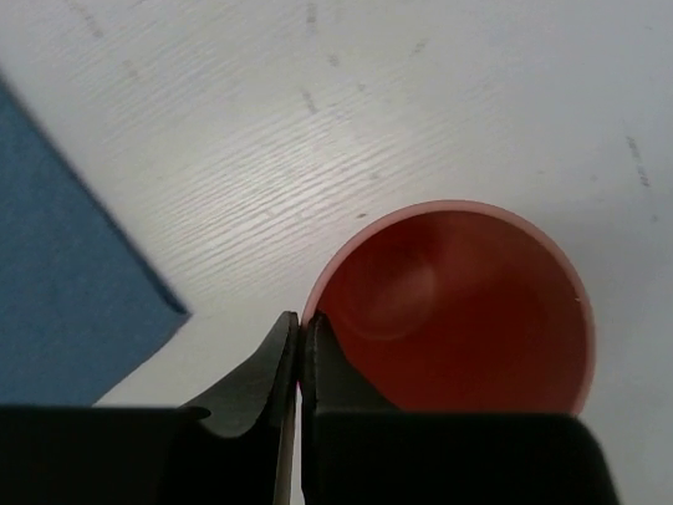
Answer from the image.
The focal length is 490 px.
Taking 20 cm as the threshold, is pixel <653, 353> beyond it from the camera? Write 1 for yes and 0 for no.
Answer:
1
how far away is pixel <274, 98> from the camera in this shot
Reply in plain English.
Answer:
Roughly 26.9 cm from the viewpoint.
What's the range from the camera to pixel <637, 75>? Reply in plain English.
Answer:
Its depth is about 24.8 cm.
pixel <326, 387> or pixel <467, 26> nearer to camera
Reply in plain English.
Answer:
Pixel <326, 387> is nearer the lens.
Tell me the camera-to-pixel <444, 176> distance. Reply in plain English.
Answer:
Looks like 26.1 cm.
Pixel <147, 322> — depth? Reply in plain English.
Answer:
Depth: 28.3 cm.
